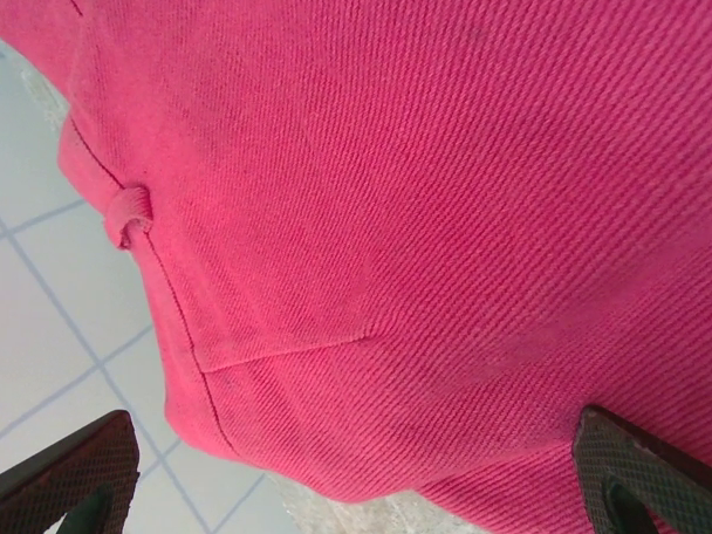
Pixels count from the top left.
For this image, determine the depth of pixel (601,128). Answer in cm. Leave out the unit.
7.1
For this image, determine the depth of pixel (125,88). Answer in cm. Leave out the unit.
13.8
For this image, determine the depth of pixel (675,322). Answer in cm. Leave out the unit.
7.7
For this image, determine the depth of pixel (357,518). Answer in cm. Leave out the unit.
21.8
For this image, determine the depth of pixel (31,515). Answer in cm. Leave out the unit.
6.4
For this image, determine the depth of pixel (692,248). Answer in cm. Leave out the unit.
7.1
